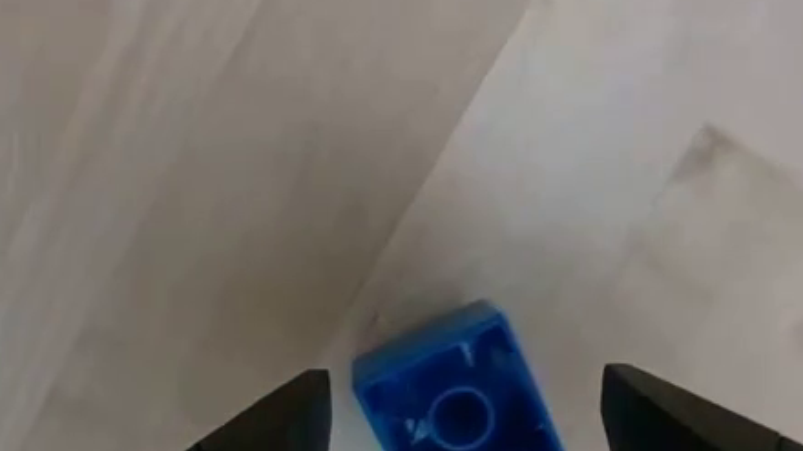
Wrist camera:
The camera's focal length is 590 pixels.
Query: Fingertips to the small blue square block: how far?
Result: 0.4 cm
